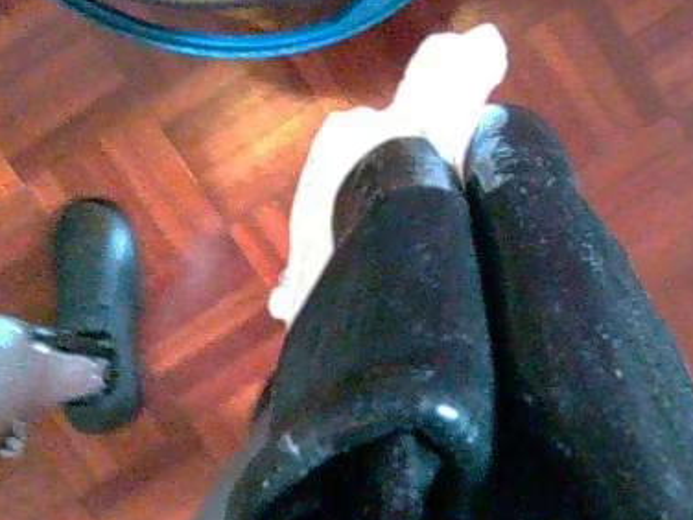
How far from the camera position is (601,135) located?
24.31 inches

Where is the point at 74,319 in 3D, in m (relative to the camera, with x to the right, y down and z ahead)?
(-0.223, 0.048, 0.644)

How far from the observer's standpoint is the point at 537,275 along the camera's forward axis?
0.06 metres

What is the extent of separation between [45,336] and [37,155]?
19.0 cm

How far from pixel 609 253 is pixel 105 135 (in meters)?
0.65

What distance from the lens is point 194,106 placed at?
653mm

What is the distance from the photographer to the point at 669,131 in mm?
614

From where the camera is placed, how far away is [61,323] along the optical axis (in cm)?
64.9

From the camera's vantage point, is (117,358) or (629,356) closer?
(629,356)

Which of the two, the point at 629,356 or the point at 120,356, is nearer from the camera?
the point at 629,356

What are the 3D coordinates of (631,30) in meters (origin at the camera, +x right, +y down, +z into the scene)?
(0.245, -0.198, 0.601)

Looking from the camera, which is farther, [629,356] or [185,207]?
[185,207]

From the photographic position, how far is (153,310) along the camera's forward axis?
26.73 inches

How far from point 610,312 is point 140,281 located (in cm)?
65.2

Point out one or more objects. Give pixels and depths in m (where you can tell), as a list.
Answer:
- white scrap (404,133)
- bin (312,21): 0.441 m

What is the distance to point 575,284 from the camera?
2.31 inches

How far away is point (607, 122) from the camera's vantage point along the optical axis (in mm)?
615

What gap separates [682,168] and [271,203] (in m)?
0.36
